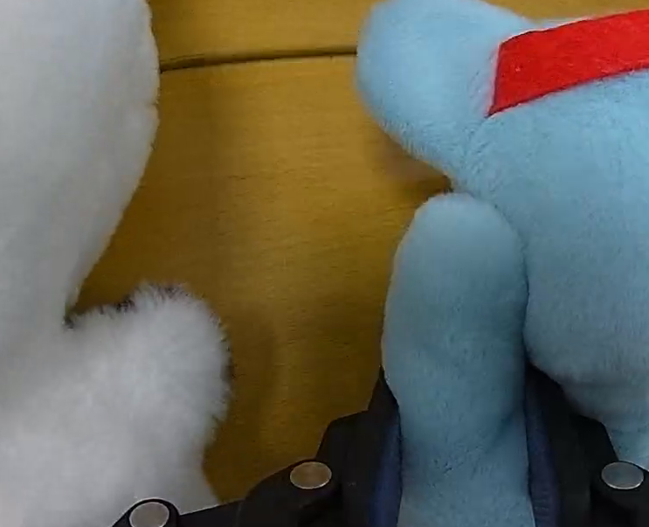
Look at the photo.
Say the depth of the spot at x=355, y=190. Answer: Roughly 14.7 cm from the viewpoint.
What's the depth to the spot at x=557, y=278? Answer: The camera is 8.1 cm from the spot at x=557, y=278.
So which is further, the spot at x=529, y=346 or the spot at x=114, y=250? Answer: Farther: the spot at x=114, y=250
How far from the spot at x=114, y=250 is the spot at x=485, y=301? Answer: My estimate is 9.2 cm.
